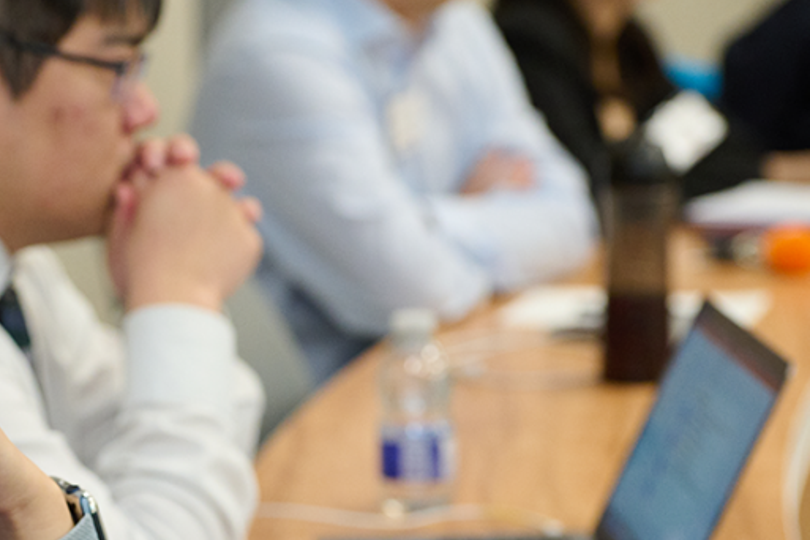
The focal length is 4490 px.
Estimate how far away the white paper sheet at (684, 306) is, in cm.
420.9
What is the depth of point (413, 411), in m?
3.55
